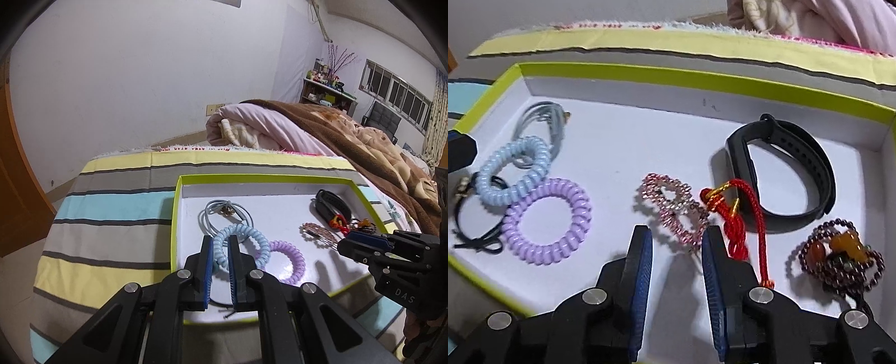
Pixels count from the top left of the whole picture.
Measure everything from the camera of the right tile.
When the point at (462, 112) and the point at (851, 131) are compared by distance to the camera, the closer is the point at (851, 131).
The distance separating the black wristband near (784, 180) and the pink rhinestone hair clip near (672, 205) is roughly 2.5 in.
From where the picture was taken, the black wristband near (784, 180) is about 6.5 in away.
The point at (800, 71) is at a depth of 8.6 in.
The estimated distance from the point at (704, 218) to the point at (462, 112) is 10.2 in.
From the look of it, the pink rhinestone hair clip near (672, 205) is 6.4 in from the camera.
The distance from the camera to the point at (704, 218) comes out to 6.1 in.
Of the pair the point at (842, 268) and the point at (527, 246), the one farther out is the point at (527, 246).
